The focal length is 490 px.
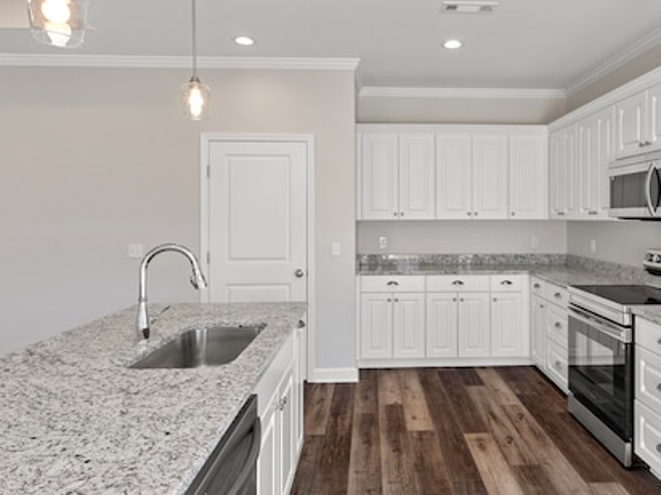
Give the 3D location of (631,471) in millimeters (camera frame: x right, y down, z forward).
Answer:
(1691, 1262, 2625)

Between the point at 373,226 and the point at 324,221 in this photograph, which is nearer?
the point at 324,221

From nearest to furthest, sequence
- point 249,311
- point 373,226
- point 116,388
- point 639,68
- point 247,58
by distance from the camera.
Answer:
point 116,388
point 249,311
point 639,68
point 247,58
point 373,226

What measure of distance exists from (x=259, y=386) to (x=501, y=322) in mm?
3186

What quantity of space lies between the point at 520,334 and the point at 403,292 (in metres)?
1.17

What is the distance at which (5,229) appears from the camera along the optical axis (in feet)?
14.7

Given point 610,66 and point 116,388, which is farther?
point 610,66

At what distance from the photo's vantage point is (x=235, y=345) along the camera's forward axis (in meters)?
2.49

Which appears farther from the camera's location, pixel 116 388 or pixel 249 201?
pixel 249 201

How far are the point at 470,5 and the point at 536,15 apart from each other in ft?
1.61

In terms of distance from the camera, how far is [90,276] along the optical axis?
14.6 feet

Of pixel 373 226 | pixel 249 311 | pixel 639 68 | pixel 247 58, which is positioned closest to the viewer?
pixel 249 311

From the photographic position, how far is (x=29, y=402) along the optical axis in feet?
4.92

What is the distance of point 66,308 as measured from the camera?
14.8ft

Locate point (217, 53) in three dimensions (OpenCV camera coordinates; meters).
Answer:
(-0.91, -1.60, 4.07)

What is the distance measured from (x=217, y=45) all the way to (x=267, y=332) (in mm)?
2583

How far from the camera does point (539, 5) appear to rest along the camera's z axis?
9.18 ft

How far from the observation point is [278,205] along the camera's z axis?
170 inches

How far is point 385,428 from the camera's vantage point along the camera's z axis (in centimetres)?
336

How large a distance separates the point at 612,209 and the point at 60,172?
444 cm

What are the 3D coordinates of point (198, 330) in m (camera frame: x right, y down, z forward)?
(-0.61, 0.39, 2.46)

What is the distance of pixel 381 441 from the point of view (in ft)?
10.5

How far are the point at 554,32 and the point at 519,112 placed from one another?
171 cm
